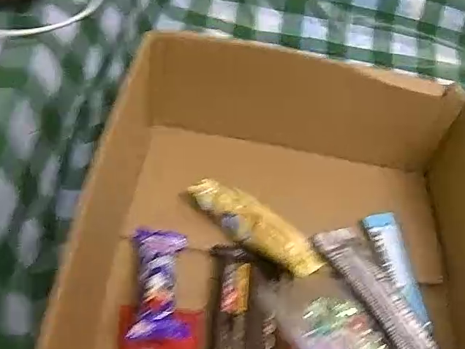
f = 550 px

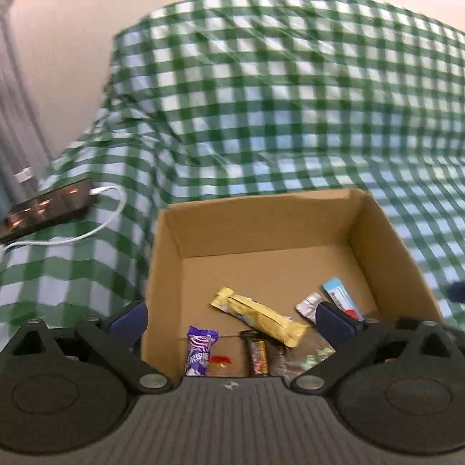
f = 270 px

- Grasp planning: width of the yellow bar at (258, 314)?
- ~3.2 cm
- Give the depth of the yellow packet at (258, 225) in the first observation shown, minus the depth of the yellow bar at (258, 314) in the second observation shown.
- 8.6 cm
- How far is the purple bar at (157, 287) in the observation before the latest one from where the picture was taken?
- ~35.5 cm
